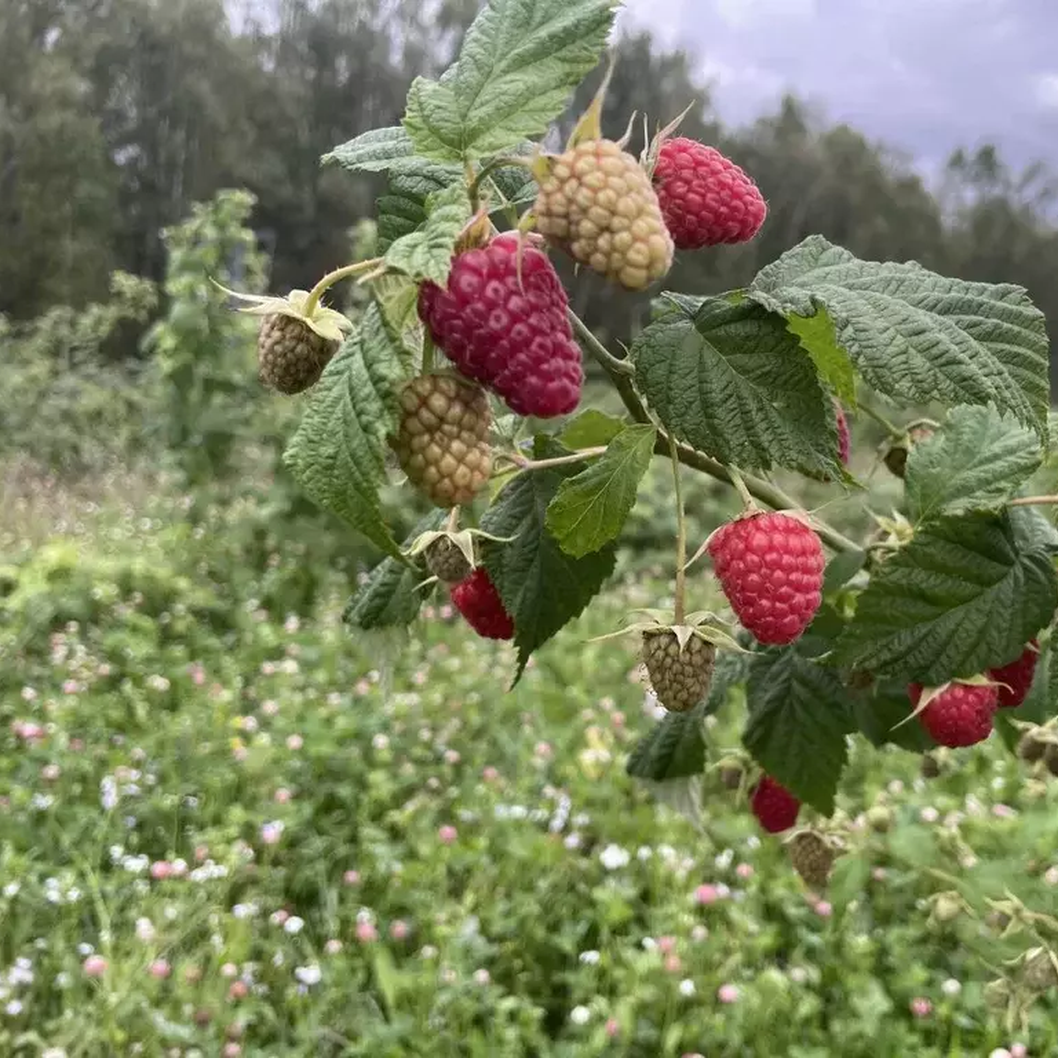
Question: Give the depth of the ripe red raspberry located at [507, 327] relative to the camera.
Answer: 20.2cm

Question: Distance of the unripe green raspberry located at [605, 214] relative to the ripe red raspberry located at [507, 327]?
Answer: 2.0cm

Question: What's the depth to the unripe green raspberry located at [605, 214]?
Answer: 19.7cm

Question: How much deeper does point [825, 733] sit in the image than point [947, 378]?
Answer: 8.5cm

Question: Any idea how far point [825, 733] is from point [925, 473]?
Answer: 6.0cm

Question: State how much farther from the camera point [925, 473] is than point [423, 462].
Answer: 8.5cm

